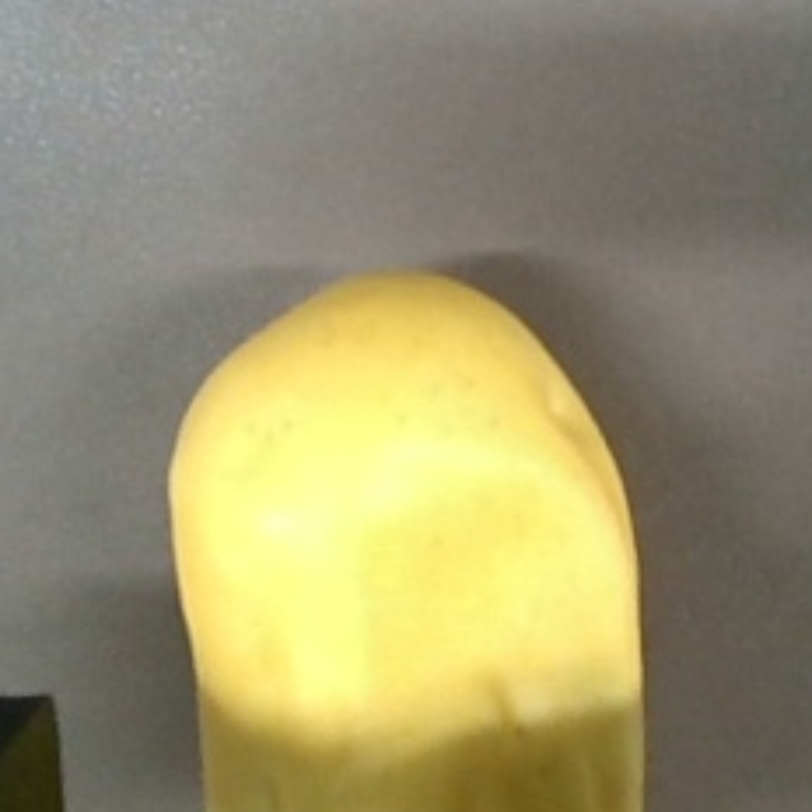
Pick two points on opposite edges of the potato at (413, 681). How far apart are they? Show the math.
Physical size ≈ 4.7 cm
Endpoints: (202, 705), (637, 656)
Size in the image = √((637 − 202)² + (705 − 656)²) = 438 px
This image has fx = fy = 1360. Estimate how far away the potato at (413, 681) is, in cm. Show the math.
Distance from the camera = focal length × physical size / size in the image = 1360 × 4.7 / 438 = 14.6 cm
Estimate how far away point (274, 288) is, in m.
0.180
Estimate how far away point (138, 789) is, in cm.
18.8
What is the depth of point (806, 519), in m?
0.185
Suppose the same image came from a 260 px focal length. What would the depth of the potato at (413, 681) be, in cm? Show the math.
Distance from the camera = focal length × physical size / size in the image = 260 × 4.7 / 438 = 2.8 cm
